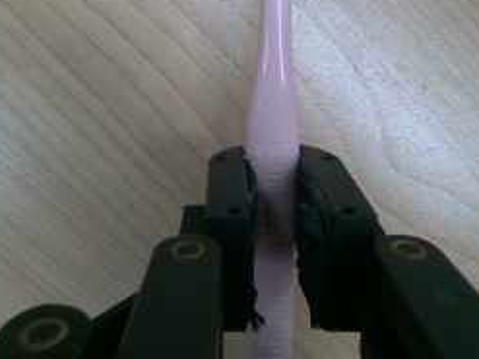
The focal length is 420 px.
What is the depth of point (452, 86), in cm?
12.1
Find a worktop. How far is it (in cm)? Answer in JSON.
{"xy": [18, 70], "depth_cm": 12.5}
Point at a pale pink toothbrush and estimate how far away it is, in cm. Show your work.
Position in the image: (270, 132)
Edges: (247, 157), (297, 157)
Size in the image = 297 − 247 = 50 px
Physical size ≈ 1.1 cm
Depth = focal length × physical size / size in the image = 420 × 1.1 / 50 = 9.2 cm
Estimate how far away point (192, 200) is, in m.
0.13
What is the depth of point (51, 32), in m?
0.12
